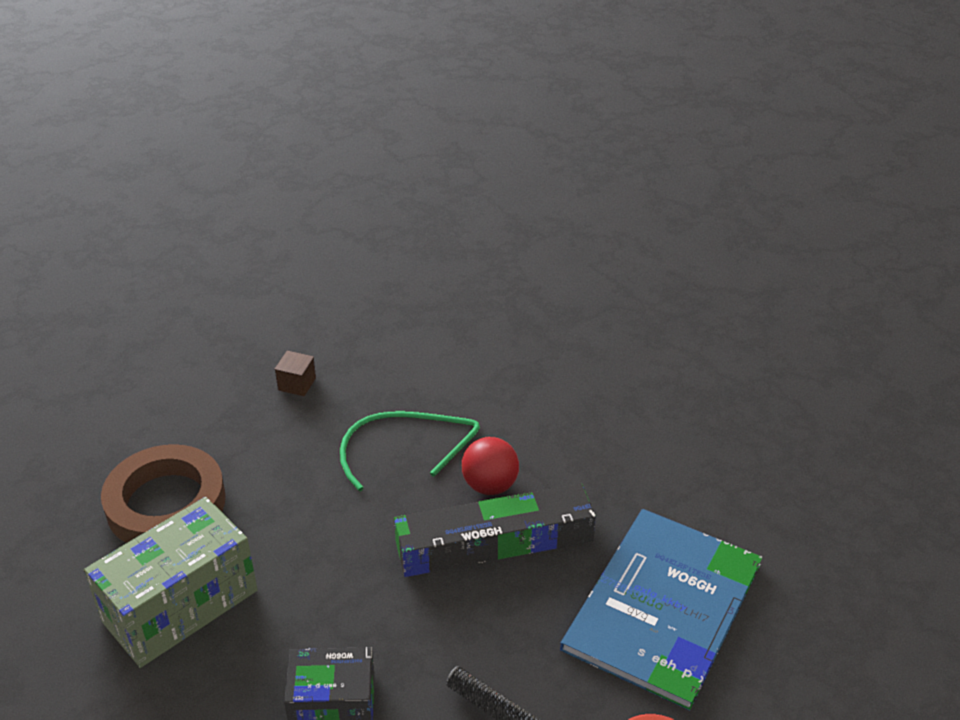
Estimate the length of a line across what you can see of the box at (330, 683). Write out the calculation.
Real size: about 7.1 cm
Endpoints: (286, 683), (373, 683)
Size in pixels = 373 - 286 = 87 px
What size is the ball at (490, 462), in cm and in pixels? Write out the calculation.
Real size: about 5.5 cm
Endpoints: (490, 437), (490, 494)
Size in pixels = 494 - 437 = 57 px
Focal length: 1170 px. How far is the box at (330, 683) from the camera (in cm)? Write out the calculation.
Distance = focal length * real size / size in pixels = 1170 * 7.1 / 87 = 95.5 cm
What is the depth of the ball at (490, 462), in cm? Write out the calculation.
Distance = focal length * real size / size in pixels = 1170 * 5.5 / 57 = 112.9 cm
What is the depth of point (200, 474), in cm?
115.0
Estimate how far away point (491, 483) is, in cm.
112.9
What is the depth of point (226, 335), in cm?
134.8
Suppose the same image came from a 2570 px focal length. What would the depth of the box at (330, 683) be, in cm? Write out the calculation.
Distance = focal length * real size / size in pixels = 2570 * 7.1 / 87 = 209.7 cm
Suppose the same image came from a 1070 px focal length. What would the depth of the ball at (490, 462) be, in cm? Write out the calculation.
Distance = focal length * real size / size in pixels = 1070 * 5.5 / 57 = 103.2 cm
